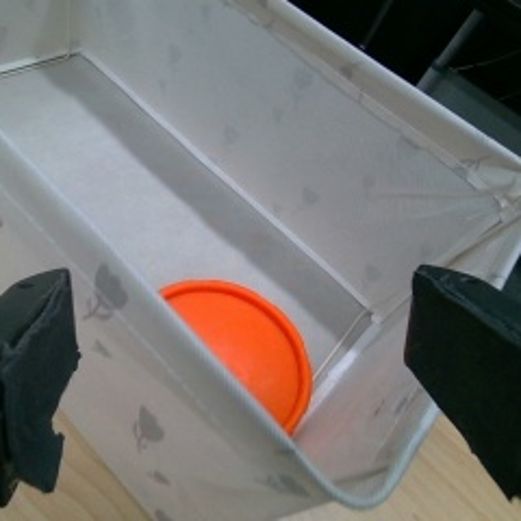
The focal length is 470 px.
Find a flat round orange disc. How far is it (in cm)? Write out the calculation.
Pixel: (244, 346)
Endpoints: (200, 280), (309, 398)
Apparent span = sqrt((309 - 200)**2 + (398 - 280)**2) = 161 px
Physical span ~ 12.6 cm
Distance from the camera = focal length * physical span / apparent span = 470 * 12.6 / 161 = 36.8 cm
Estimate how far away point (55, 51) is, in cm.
54.0
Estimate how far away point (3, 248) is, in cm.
23.9
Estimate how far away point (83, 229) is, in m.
0.184
